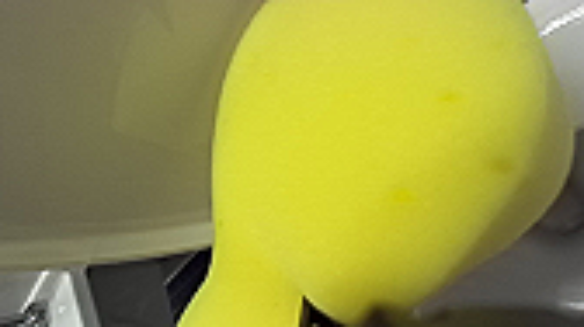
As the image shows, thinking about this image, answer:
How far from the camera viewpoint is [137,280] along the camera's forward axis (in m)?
0.860

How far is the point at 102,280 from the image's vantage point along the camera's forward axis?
0.814m

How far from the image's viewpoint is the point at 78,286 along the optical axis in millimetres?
646

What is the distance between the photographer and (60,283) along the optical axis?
0.688 m

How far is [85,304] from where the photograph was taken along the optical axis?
63.1cm
